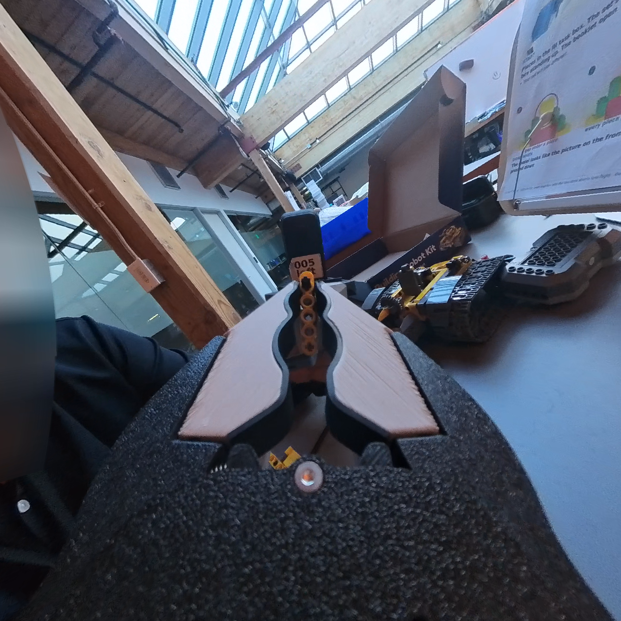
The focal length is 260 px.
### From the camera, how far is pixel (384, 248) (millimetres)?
792 mm.

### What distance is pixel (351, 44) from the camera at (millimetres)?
4381 mm.

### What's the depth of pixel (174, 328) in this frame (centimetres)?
359.2 cm.

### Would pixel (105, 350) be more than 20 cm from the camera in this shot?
Yes.

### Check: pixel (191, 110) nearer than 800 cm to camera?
Yes.

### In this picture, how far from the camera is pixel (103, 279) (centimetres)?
317.5 cm.

